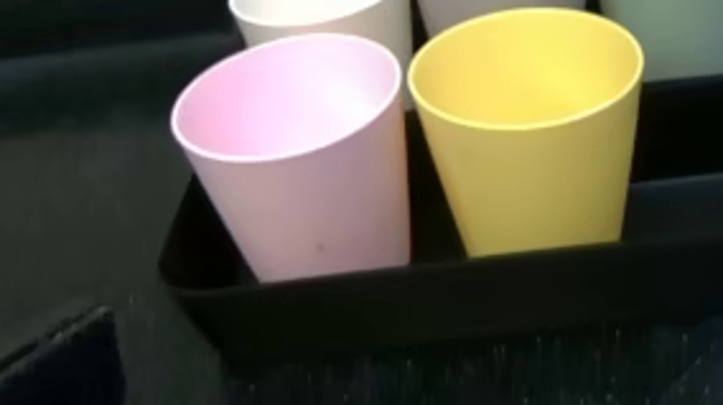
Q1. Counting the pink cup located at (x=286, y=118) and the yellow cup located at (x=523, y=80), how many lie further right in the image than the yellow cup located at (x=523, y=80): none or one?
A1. none

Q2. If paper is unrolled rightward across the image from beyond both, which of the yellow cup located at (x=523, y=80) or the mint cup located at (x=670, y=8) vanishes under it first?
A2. the yellow cup

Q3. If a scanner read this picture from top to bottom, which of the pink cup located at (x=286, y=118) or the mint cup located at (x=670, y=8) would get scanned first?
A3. the mint cup

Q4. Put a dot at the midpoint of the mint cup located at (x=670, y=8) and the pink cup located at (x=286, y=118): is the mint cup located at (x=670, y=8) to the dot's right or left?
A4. right

